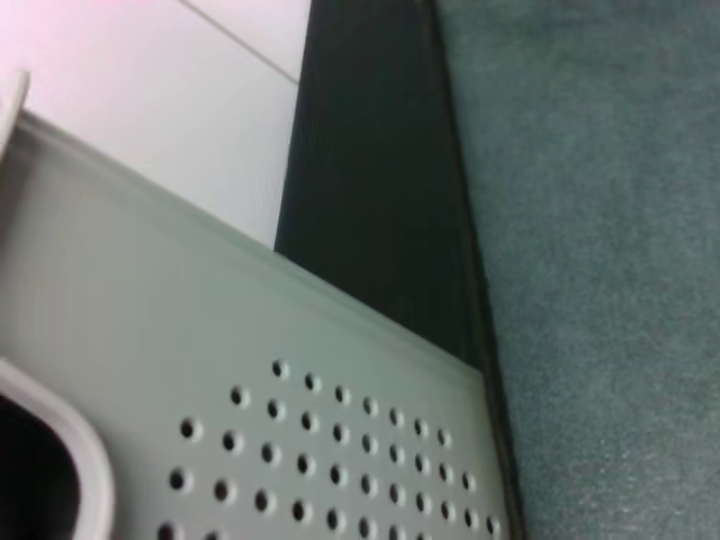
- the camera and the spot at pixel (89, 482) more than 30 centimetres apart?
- no
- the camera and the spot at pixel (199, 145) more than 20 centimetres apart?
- yes
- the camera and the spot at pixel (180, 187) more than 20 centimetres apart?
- yes
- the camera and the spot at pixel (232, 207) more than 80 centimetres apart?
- no
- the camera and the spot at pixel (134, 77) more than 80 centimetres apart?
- no
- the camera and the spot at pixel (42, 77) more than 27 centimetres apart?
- yes
